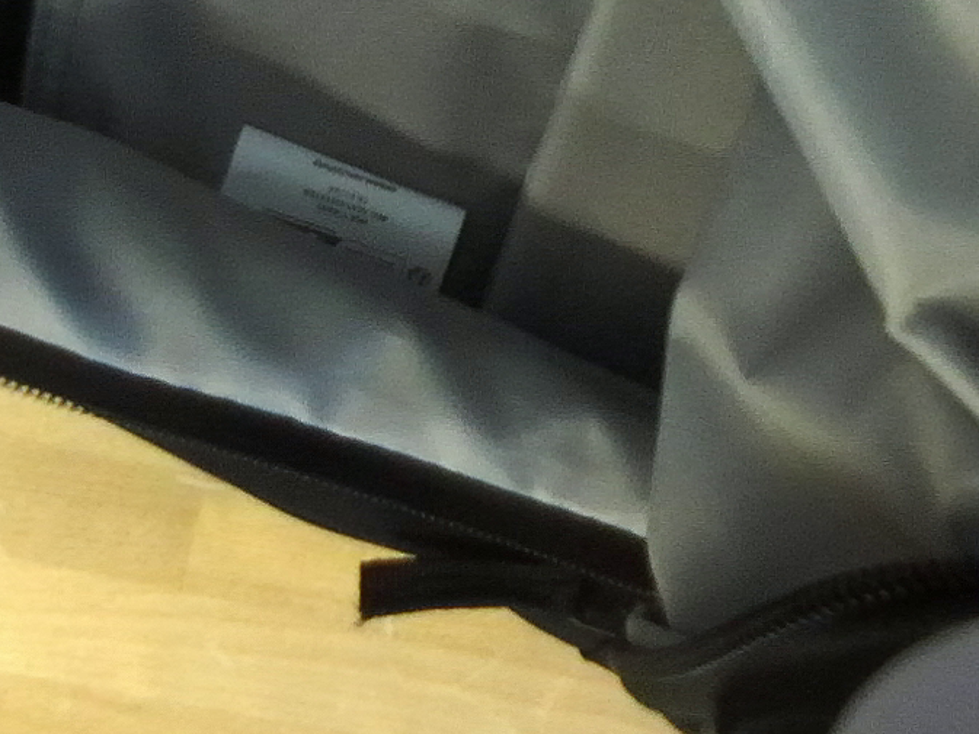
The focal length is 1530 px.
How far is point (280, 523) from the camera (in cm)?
34.7
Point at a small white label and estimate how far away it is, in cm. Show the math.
Pixel: (341, 208)
Edge pixels: (230, 164), (453, 251)
Span in the image = √((453 − 230)² + (251 − 164)²) = 239 px
Real span ≈ 4.5 cm
Depth = focal length × real span ÷ span in the image = 1530 × 4.5 ÷ 239 = 28.8 cm
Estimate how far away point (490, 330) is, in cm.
28.0
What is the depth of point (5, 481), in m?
0.336
